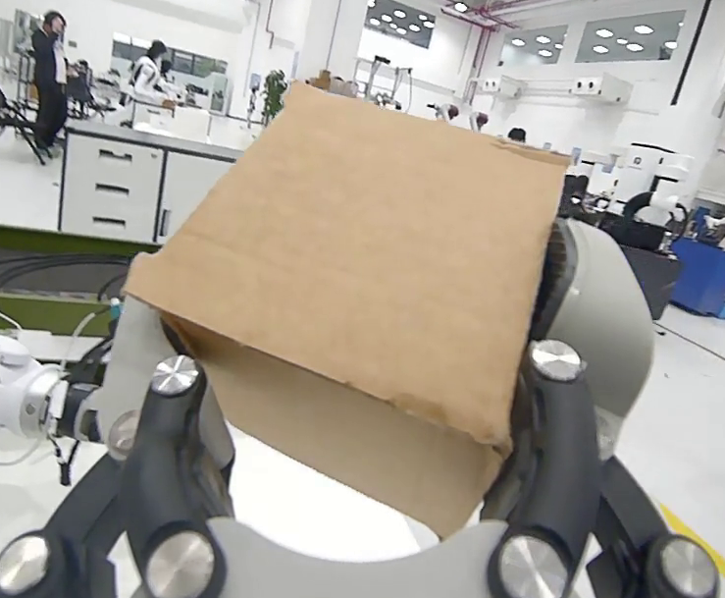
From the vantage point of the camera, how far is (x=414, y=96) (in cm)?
647.9

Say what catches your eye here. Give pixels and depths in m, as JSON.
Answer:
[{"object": "carton", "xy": [353, 271], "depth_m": 0.099}]

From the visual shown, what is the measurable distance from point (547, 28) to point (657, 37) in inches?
59.70

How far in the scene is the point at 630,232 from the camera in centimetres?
353.2

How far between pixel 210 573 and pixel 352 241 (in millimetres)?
66

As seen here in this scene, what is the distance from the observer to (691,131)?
5618 millimetres

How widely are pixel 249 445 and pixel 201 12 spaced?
7285mm

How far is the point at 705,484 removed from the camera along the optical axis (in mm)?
2015

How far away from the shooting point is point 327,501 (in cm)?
72.4

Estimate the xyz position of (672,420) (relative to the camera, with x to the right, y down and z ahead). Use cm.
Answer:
(164.7, 65.8, 250.5)

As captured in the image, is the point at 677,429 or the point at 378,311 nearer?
the point at 378,311

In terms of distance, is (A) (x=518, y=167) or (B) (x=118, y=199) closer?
(A) (x=518, y=167)

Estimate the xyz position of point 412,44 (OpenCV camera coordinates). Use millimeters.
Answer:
(662, -3733, 6495)

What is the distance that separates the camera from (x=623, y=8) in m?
5.87

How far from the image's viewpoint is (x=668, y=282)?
362.1cm

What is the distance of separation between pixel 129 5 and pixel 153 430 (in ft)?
26.08

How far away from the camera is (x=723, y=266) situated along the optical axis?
4141mm

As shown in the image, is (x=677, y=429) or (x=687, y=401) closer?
(x=677, y=429)
